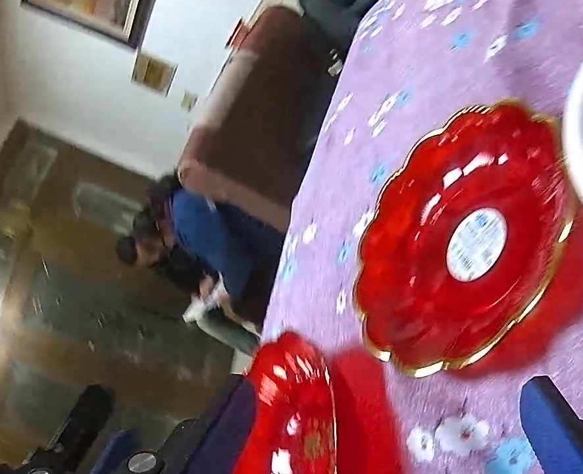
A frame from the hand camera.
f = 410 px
Is the surface at (x=133, y=69) located more distant from the camera compared to the surface at (x=60, y=191)? (yes/no)
no
Is the surface at (x=472, y=83) located more distant from the camera compared to the surface at (x=82, y=432)? (yes/no)
yes
Is the surface at (x=141, y=226) located more distant from the camera compared to the surface at (x=110, y=99)? (yes/no)
no
Estimate the distance between the camera and the surface at (x=192, y=315).
2.18 metres
Tell me the distance between the surface at (x=82, y=432) and the surface at (x=133, y=69).
2.78 metres
